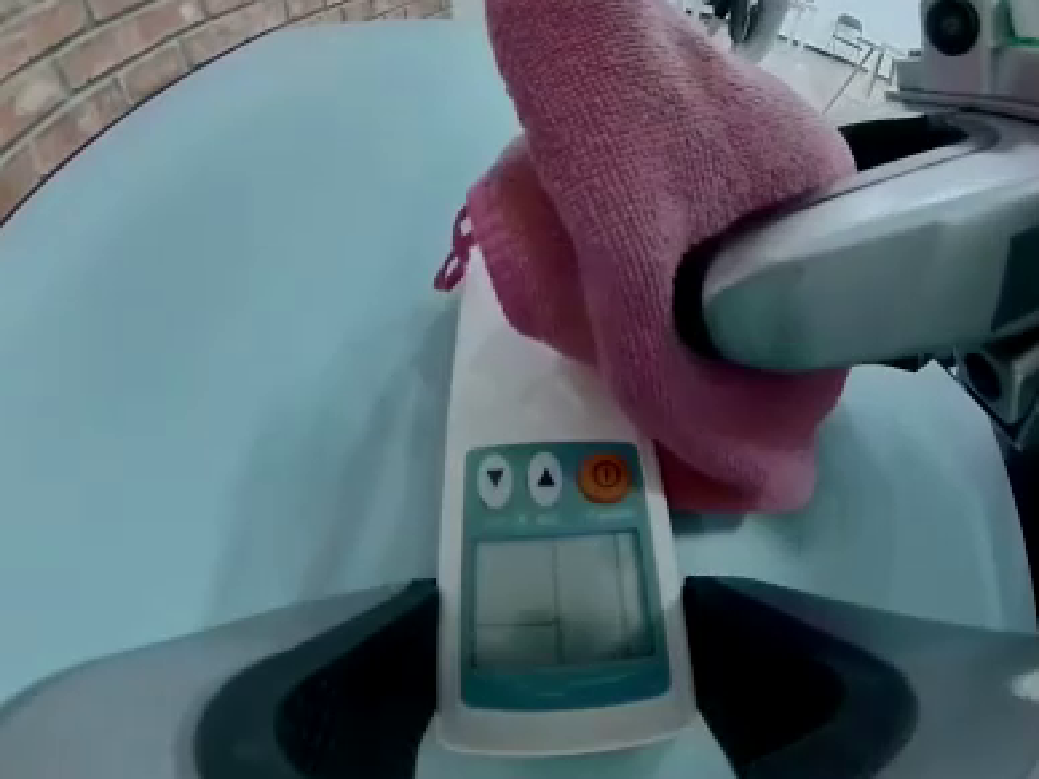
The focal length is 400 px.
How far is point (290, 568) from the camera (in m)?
0.09
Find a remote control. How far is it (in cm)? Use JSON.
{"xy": [552, 592], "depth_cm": 8.0}
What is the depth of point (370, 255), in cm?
16.1
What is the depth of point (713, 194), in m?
0.06
